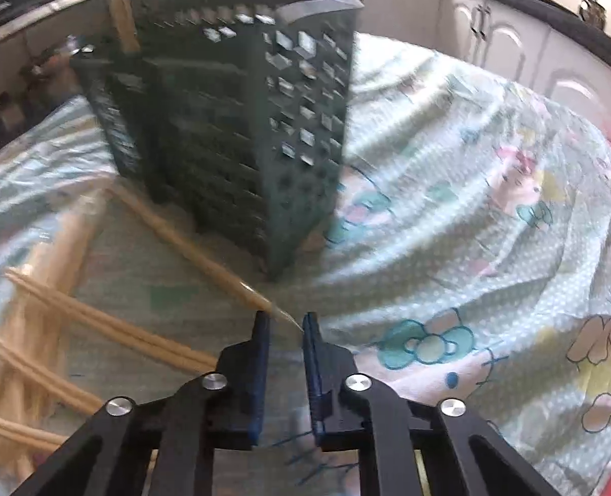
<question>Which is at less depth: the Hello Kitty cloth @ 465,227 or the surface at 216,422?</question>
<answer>the surface at 216,422</answer>
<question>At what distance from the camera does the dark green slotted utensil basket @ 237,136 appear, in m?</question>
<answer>approximately 0.101 m</answer>
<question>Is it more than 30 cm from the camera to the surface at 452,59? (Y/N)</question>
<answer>Y</answer>
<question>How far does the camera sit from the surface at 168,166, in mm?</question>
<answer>approximately 157 mm</answer>
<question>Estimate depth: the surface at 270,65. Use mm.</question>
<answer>approximately 79 mm</answer>
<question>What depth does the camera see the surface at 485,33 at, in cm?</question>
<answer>approximately 71.3 cm</answer>
